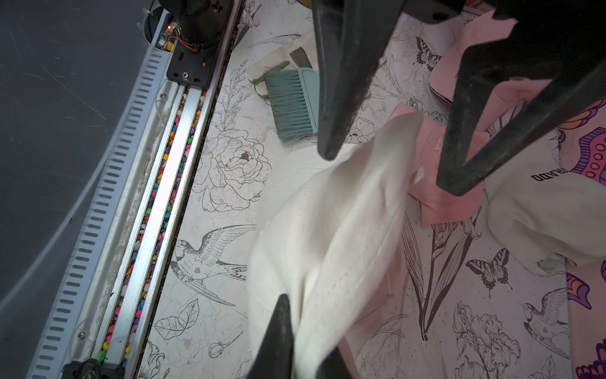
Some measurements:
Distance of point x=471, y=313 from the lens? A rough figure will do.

Roughly 37 centimeters.

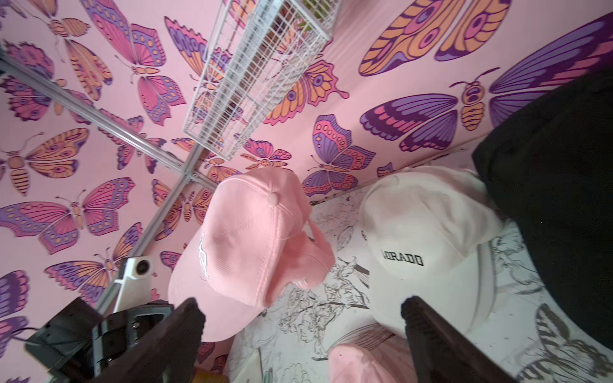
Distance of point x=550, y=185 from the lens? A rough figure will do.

Roughly 19 centimeters.

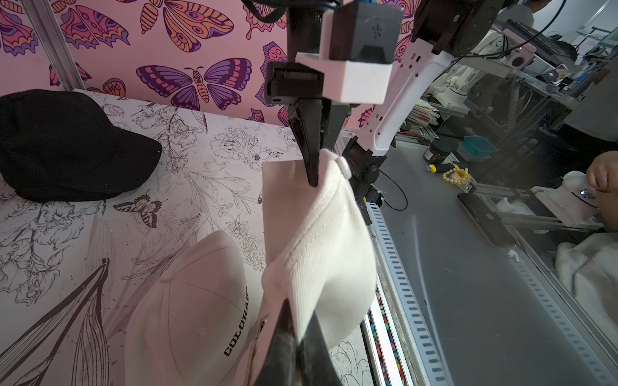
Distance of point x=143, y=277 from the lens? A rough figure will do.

Roughly 35 centimeters.

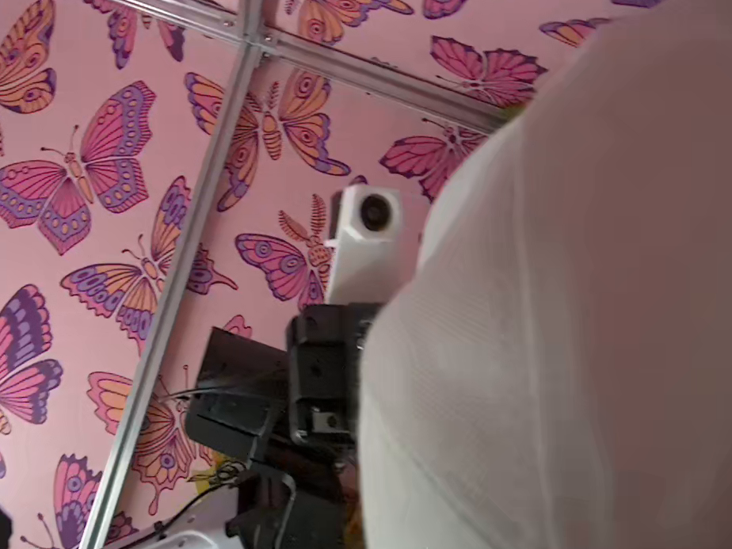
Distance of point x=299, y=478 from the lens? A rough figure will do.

Roughly 37 centimeters.

